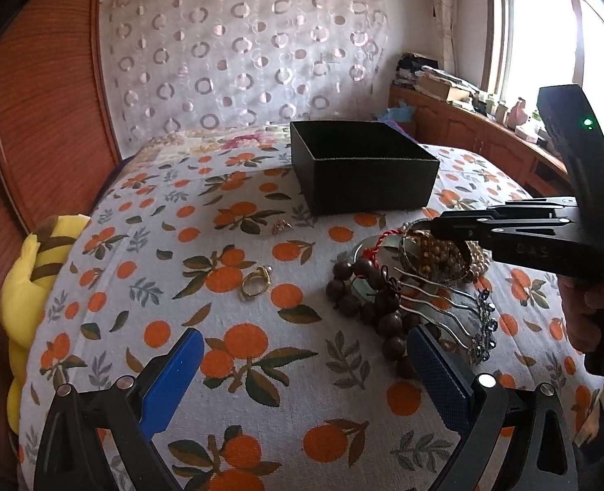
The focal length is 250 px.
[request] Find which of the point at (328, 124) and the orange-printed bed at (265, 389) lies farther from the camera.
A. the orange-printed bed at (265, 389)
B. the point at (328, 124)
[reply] B
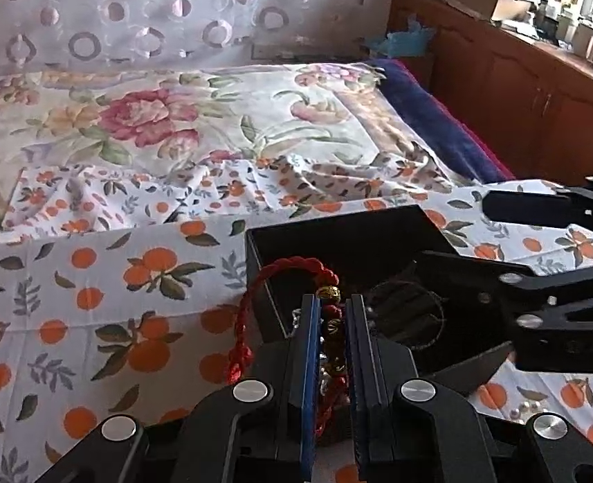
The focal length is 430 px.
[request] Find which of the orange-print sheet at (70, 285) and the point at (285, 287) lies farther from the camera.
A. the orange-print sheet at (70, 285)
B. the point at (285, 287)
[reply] A
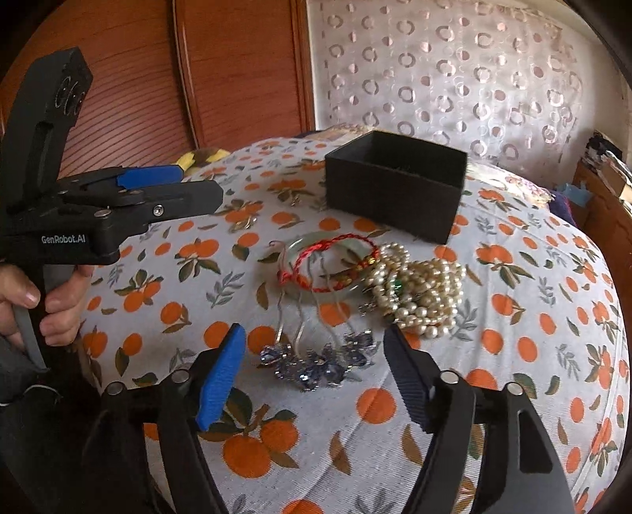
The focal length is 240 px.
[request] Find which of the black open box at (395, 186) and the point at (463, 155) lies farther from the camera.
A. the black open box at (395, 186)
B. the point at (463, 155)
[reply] B
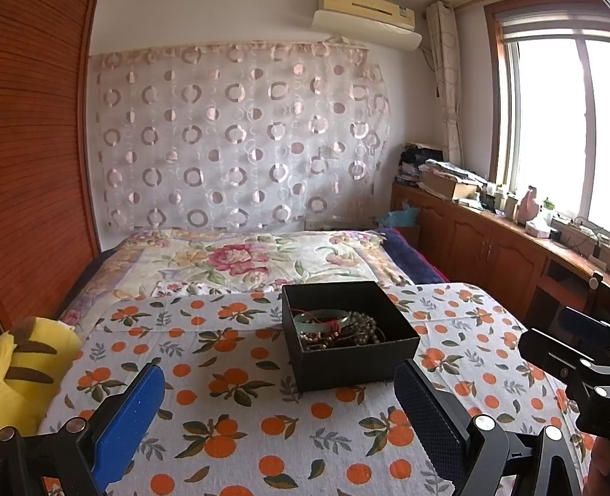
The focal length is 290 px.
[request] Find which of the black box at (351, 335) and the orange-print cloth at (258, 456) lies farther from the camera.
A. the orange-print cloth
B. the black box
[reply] B
